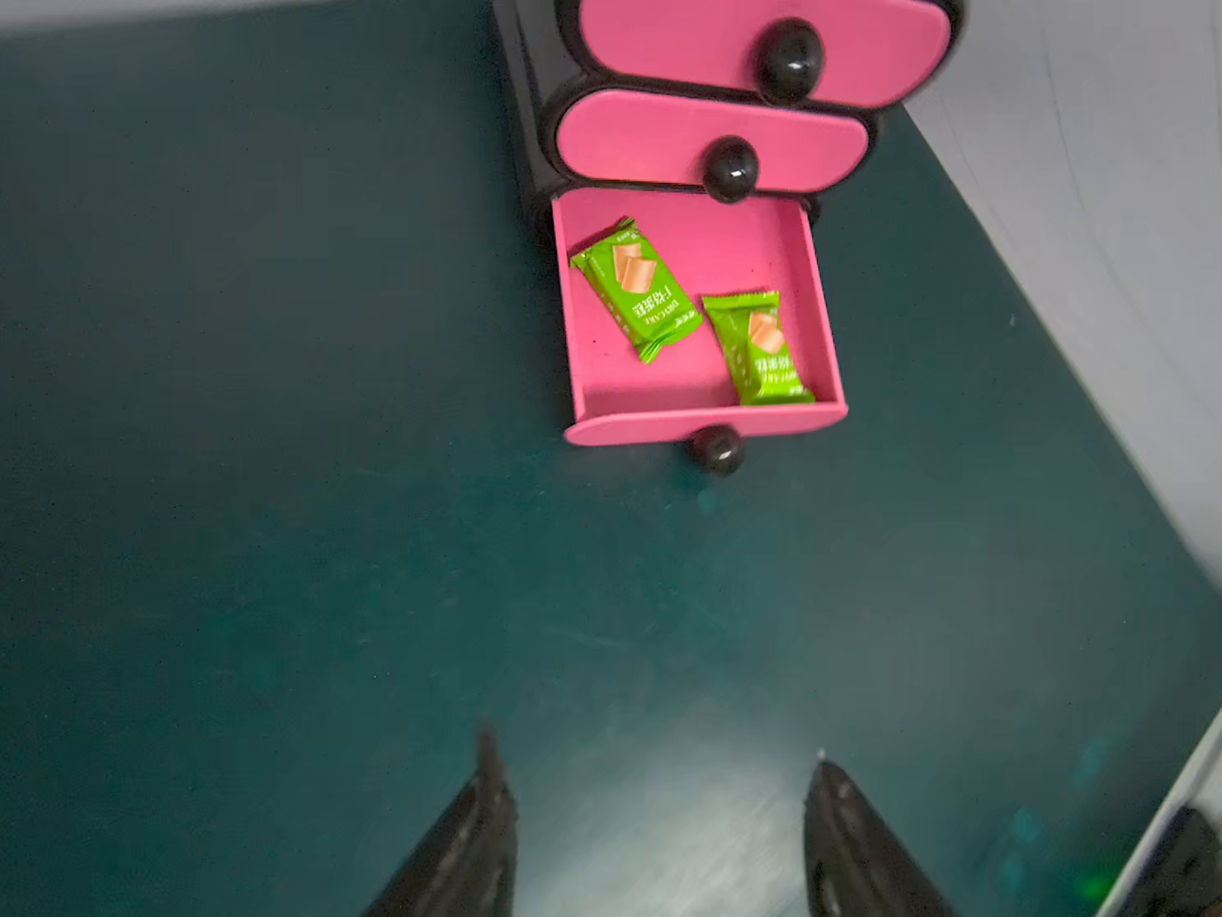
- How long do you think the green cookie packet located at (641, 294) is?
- 72 millimetres
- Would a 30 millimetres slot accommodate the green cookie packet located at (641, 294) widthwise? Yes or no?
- no
